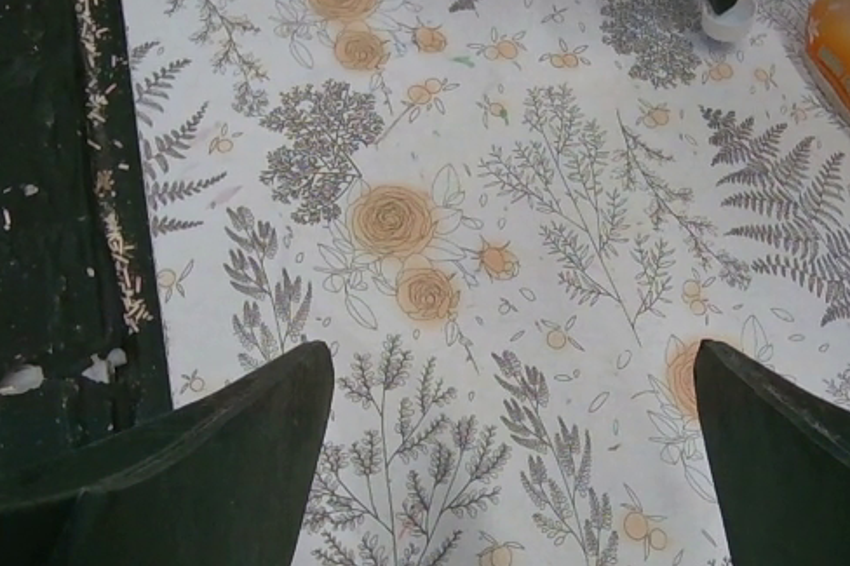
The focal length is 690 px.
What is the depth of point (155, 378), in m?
0.291
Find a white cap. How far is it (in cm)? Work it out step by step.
Location: (734, 23)
Edge pixels: (702, 18), (753, 18)
Size in pixels = 753 - 702 = 51 px
True size: about 3.1 cm
Depth = focal length * true size / size in pixels = 690 * 3.1 / 51 = 41.9 cm
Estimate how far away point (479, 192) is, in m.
0.348
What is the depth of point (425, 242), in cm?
33.2
